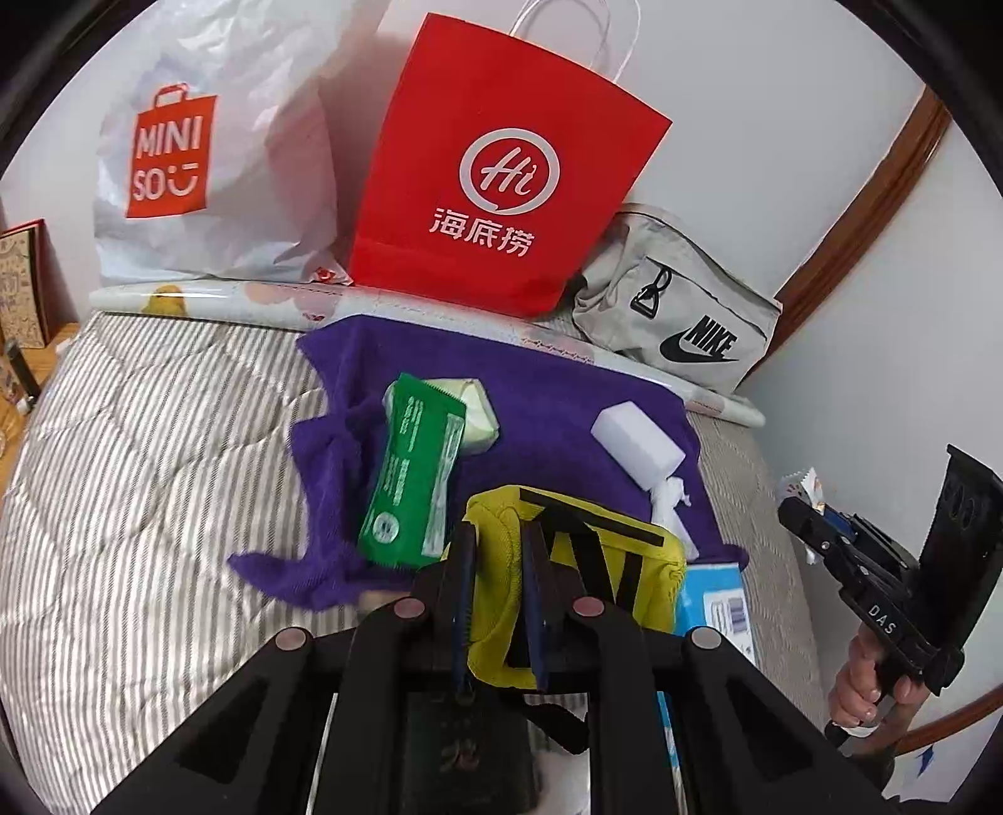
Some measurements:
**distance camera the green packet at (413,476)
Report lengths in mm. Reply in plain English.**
Along the camera's viewing axis, the green packet at (413,476) is 234 mm out.

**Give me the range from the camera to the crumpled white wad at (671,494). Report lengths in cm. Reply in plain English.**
From the viewpoint of this photo, the crumpled white wad at (671,494) is 32.9 cm away.

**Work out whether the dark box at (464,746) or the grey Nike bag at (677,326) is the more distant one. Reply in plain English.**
Of the dark box at (464,746) and the grey Nike bag at (677,326), the one farther from the camera is the grey Nike bag.

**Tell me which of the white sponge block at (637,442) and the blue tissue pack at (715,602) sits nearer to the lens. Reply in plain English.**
The white sponge block at (637,442) and the blue tissue pack at (715,602) differ in depth, and the closer of them is the blue tissue pack.

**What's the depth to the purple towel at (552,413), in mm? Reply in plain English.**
The purple towel at (552,413) appears at a camera distance of 350 mm.

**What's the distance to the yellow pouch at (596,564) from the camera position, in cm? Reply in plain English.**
The camera is separated from the yellow pouch at (596,564) by 13.1 cm.

